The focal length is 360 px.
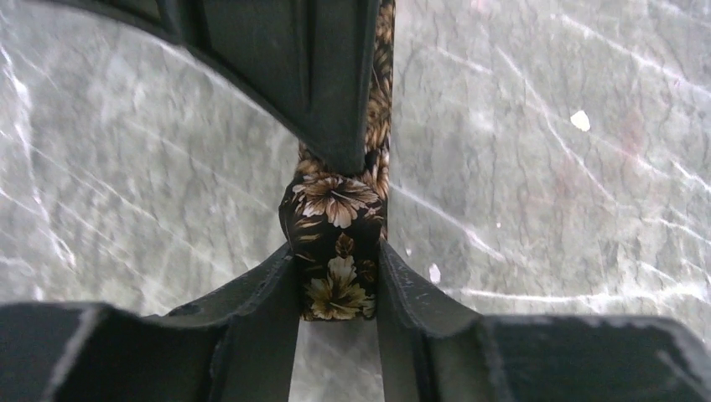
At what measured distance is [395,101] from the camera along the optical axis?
18.1cm

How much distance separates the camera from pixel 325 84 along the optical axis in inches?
4.90

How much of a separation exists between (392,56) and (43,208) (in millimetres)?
187

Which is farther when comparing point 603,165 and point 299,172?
point 603,165

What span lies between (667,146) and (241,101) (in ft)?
0.698

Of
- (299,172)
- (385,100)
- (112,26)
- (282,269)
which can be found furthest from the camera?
(112,26)

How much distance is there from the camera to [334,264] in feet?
0.420

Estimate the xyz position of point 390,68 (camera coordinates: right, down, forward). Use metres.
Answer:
(0.017, -0.066, 0.176)

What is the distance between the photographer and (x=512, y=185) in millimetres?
173

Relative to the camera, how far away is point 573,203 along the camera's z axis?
17.2 centimetres

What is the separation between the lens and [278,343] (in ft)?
0.293

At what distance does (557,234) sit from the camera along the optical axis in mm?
169

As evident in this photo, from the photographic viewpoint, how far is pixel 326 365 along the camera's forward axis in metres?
0.159

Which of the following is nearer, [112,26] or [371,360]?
[371,360]

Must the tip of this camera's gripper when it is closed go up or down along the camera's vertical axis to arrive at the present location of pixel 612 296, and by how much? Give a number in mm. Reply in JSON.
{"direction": "down", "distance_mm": 25}

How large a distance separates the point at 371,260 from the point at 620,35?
0.598 ft

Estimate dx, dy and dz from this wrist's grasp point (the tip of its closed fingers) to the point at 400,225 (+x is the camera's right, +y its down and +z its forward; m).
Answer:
(0.028, -0.007, 0.021)

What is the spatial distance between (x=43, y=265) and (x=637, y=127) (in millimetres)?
296

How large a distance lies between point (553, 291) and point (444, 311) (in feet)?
0.379

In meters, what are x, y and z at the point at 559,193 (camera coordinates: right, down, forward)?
(0.098, -0.005, 0.173)

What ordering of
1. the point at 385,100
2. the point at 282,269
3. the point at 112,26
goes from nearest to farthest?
the point at 282,269 → the point at 385,100 → the point at 112,26

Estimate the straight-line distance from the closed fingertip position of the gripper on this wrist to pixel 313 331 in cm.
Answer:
4.4

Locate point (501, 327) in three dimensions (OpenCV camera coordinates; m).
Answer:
(0.014, 0.012, 0.034)

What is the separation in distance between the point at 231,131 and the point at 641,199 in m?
0.202

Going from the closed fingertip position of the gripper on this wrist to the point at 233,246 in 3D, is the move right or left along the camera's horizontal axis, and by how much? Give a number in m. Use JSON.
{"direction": "left", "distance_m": 0.051}

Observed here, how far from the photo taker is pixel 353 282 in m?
0.130
